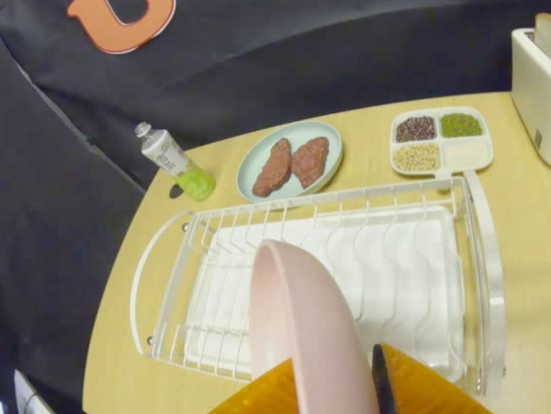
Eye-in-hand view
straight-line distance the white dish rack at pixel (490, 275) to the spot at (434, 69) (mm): 546
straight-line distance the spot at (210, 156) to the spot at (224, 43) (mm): 338
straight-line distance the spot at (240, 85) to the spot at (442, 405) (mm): 749
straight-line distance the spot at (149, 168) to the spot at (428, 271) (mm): 901
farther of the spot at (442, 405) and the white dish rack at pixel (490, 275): white dish rack at pixel (490, 275)
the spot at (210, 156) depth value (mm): 818
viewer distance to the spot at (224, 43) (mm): 596
